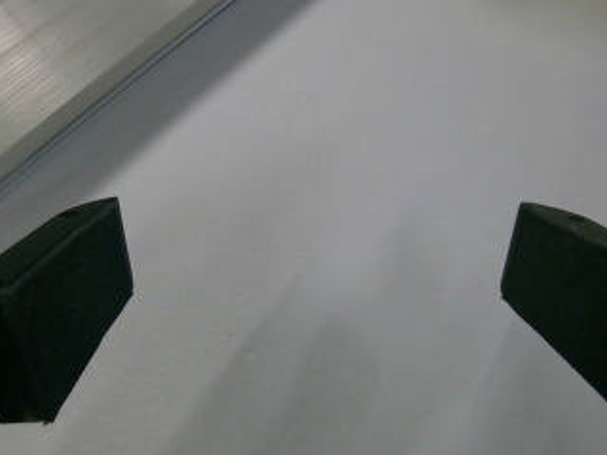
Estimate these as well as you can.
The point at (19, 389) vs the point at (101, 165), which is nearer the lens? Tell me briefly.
The point at (19, 389), by the look of it.
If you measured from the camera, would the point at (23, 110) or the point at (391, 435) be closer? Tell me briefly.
Closer: the point at (391, 435)
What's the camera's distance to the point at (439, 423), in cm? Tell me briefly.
Depth: 12.3cm.
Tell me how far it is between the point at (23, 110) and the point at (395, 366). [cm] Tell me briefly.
roughly 20.0cm
